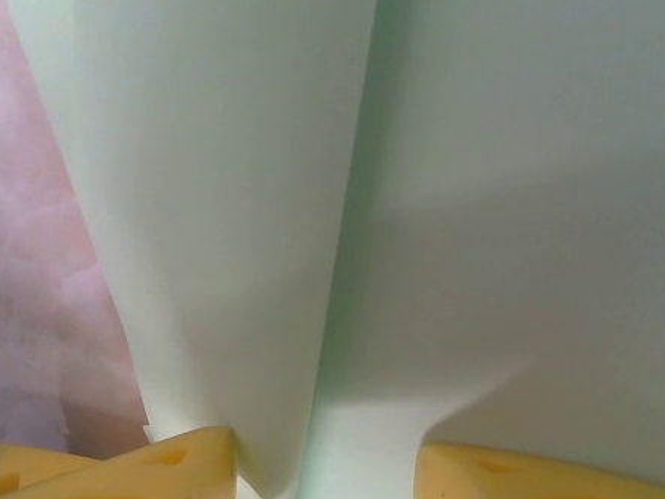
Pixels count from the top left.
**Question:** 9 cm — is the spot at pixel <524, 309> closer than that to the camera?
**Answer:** yes

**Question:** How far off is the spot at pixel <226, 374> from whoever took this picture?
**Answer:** It's about 9 cm away.

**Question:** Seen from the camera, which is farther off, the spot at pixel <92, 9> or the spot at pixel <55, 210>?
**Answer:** My answer is the spot at pixel <55, 210>.

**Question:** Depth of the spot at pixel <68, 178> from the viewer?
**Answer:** The depth is 9 cm.

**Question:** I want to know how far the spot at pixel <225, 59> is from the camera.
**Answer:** The camera is 7 cm from the spot at pixel <225, 59>.

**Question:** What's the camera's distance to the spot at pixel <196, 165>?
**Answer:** It's about 8 cm away.

